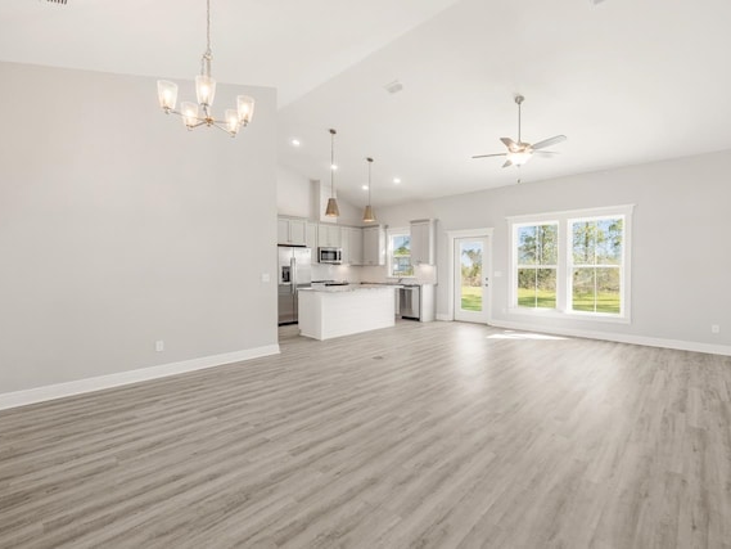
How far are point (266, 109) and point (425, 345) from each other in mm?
4321

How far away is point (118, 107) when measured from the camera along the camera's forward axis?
3.88 m

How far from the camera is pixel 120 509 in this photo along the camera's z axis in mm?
1902

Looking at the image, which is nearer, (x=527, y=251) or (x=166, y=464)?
(x=166, y=464)

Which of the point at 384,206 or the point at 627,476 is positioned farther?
the point at 384,206

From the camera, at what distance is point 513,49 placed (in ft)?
12.6

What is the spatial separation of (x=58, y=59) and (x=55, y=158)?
95 centimetres

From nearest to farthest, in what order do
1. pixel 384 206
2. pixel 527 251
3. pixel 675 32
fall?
pixel 675 32 < pixel 527 251 < pixel 384 206

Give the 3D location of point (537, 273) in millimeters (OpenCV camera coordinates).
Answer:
(3492, -22, 7009)

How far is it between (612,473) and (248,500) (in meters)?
2.20

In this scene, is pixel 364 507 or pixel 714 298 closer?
pixel 364 507

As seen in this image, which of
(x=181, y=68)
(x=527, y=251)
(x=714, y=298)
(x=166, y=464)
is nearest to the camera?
(x=166, y=464)

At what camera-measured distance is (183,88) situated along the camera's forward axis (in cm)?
431

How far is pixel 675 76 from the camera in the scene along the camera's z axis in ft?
12.5

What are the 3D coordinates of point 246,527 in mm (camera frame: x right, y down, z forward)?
(-590, 1256, 1742)

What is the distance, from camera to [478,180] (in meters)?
7.26

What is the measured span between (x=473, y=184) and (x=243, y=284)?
5.22m

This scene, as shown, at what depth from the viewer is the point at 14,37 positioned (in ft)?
10.1

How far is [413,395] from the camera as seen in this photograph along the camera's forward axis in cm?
353

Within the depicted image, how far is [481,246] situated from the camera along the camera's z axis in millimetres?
7912

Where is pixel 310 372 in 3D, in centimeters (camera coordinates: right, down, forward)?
(-68, 121, 433)

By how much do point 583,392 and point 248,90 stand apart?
216 inches

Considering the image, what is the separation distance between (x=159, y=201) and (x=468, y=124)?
175 inches
